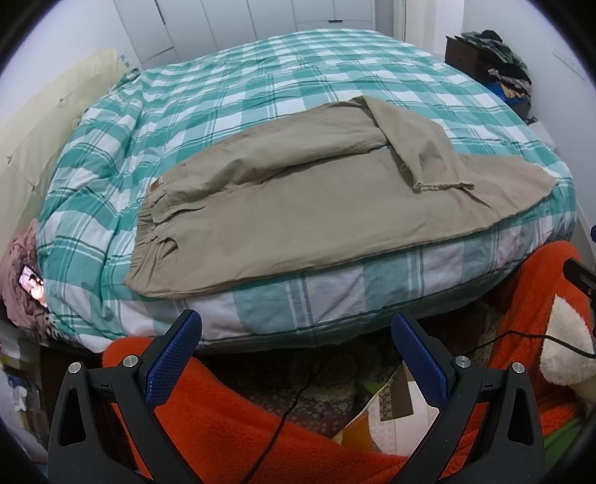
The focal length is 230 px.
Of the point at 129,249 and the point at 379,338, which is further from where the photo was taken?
the point at 379,338

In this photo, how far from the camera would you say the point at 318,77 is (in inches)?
23.44

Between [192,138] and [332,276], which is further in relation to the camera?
[192,138]

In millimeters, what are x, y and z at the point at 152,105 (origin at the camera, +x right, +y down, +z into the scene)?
(-633, -626, 731)

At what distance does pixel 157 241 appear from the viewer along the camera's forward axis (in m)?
0.330

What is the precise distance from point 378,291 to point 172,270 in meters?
0.294

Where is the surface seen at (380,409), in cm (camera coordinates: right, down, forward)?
(9.8, 18.9, 20.3)

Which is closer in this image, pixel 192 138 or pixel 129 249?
pixel 129 249

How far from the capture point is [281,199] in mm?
375

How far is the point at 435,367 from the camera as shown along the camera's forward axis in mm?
62

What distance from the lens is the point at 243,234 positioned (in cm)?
34.2

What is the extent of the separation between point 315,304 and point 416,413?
0.641ft

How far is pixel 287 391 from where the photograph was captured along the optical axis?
0.619m

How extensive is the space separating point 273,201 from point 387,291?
227 millimetres

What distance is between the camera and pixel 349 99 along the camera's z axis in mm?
501

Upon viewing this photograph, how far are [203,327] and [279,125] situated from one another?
0.456 metres

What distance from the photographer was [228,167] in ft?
1.284

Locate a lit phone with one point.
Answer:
[31,280]
